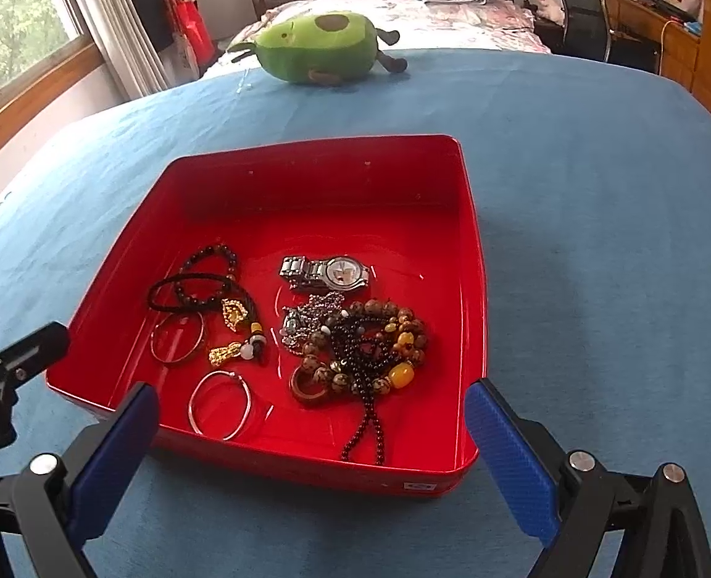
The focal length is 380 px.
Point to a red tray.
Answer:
(473,200)

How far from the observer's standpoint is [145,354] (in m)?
0.260

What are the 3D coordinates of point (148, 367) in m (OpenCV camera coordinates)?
(-0.155, 0.061, 0.252)

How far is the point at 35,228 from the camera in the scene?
41.6 cm

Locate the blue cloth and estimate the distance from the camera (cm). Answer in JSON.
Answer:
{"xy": [621, 225], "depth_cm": 27.4}

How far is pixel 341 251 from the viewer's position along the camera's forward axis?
29.9cm

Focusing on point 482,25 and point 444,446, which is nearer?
point 444,446

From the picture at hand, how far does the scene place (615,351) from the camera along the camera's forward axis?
213 millimetres

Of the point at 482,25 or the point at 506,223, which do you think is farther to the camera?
the point at 482,25

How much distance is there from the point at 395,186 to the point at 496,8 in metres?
2.206

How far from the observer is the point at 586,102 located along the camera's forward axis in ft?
1.319

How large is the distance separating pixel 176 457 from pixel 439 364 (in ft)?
0.589

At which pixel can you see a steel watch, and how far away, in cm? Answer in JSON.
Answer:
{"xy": [328, 272], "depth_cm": 26.8}

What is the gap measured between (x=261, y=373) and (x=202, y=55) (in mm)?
2384

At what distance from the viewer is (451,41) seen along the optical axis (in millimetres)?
1417

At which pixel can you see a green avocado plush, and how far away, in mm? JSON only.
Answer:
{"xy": [321, 47], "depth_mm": 448}

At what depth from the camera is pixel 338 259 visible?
27.4 centimetres

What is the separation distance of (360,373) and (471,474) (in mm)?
89

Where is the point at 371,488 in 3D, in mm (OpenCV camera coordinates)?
(11, 102, 176)

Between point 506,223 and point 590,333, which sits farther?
point 506,223

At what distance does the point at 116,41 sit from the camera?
1.340 metres
